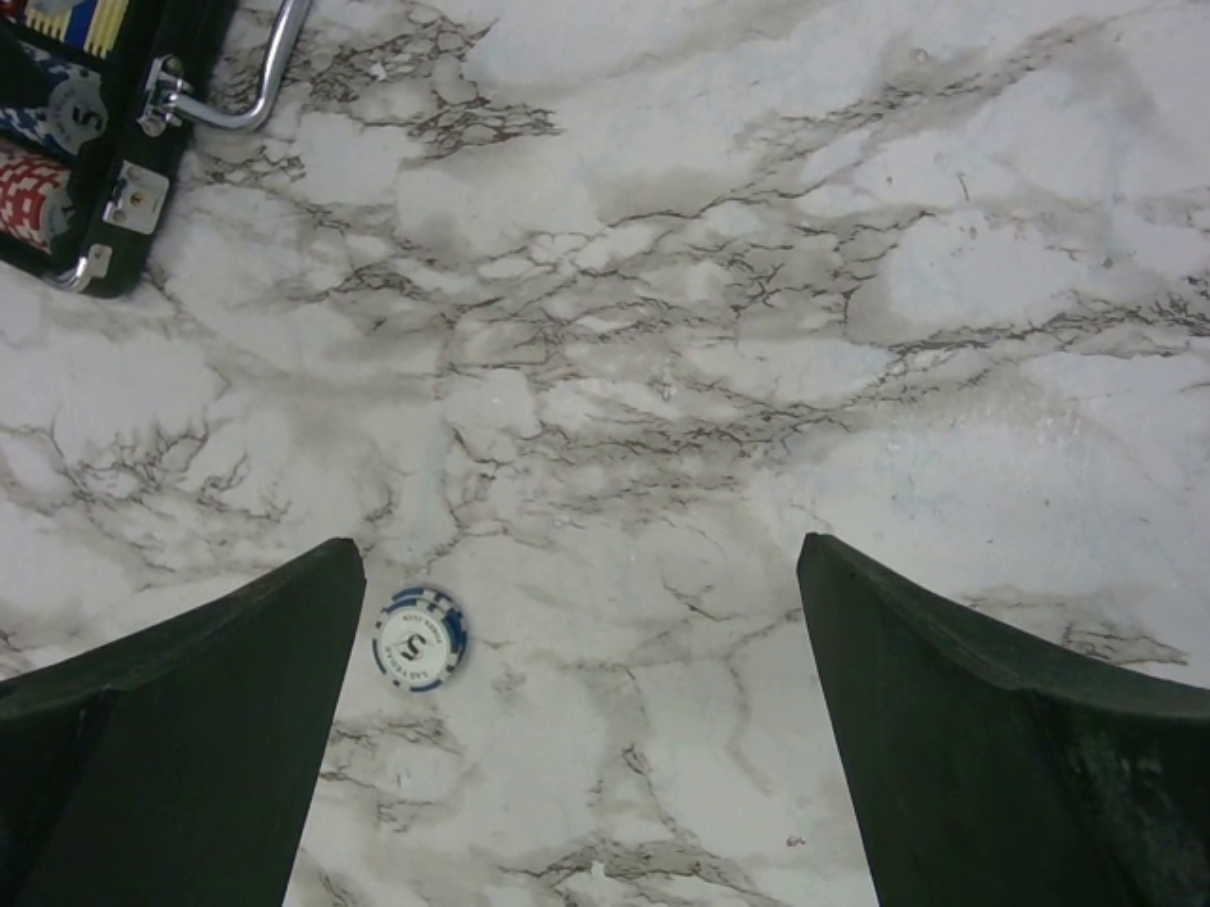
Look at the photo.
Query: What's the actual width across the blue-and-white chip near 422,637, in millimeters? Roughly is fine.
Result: 41
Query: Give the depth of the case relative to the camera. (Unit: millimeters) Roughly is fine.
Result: 313
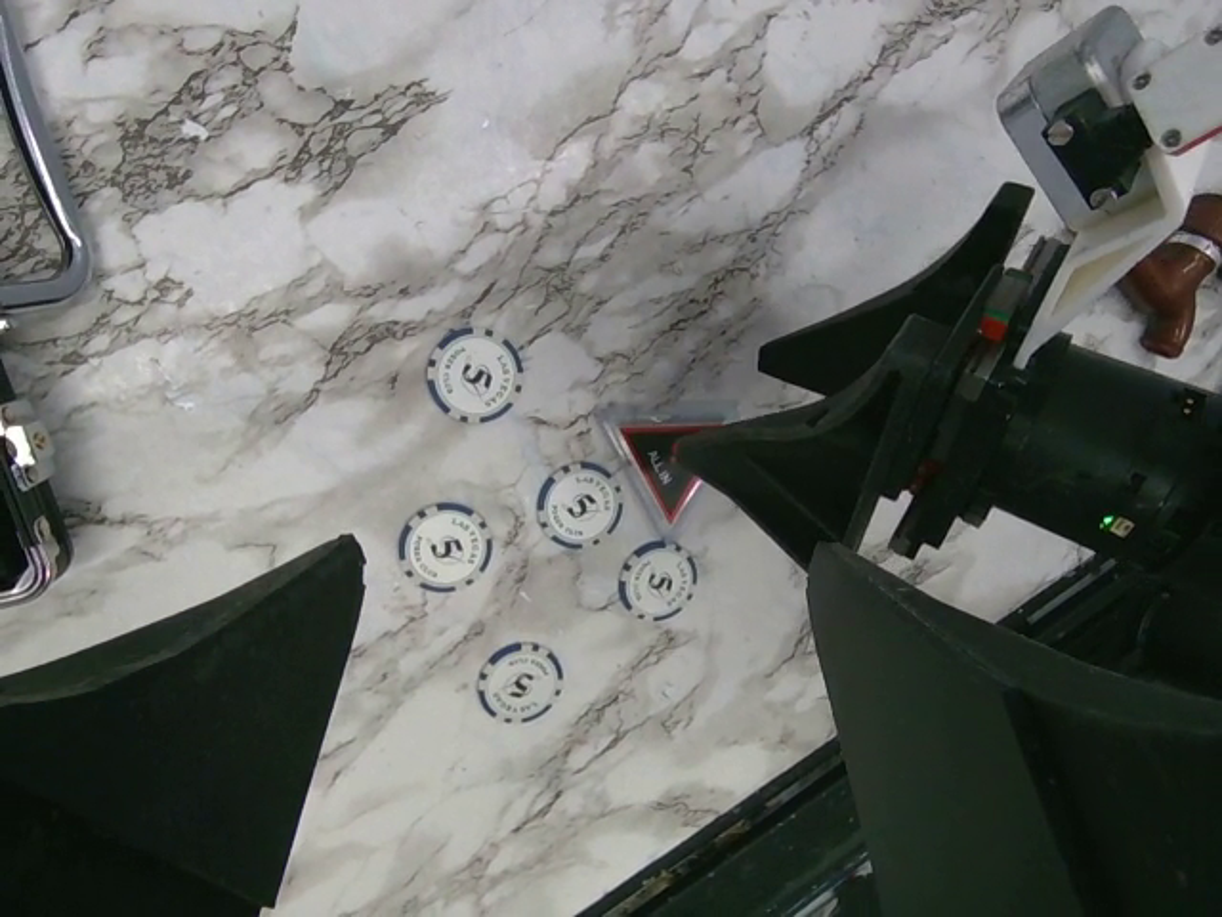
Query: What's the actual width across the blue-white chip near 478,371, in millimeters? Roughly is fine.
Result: 38
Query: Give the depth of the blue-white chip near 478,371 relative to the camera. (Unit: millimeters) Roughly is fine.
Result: 314
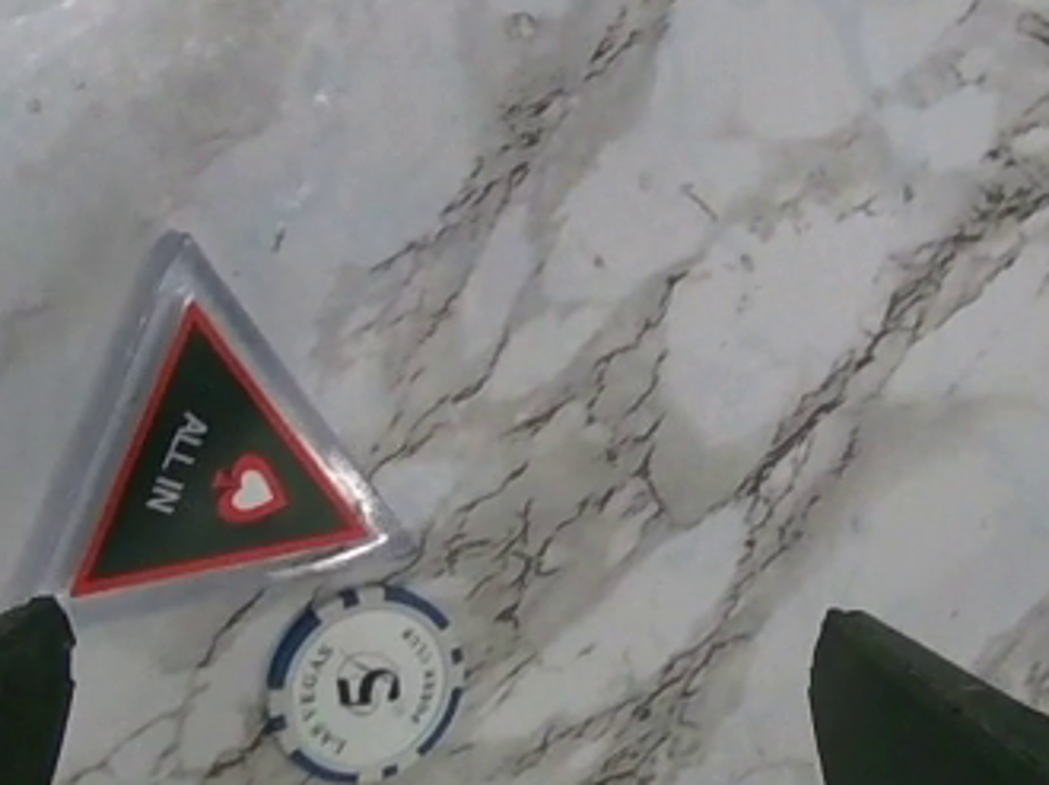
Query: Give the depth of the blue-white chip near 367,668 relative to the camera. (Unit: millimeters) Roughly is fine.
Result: 240
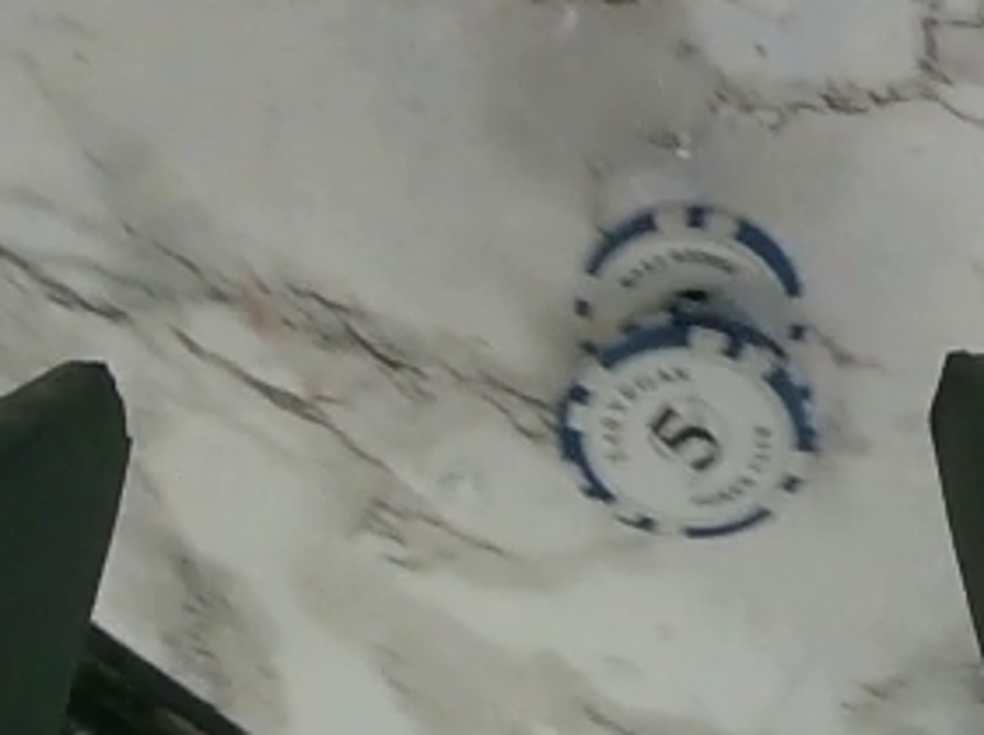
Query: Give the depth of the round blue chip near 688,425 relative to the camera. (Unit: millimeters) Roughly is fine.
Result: 228
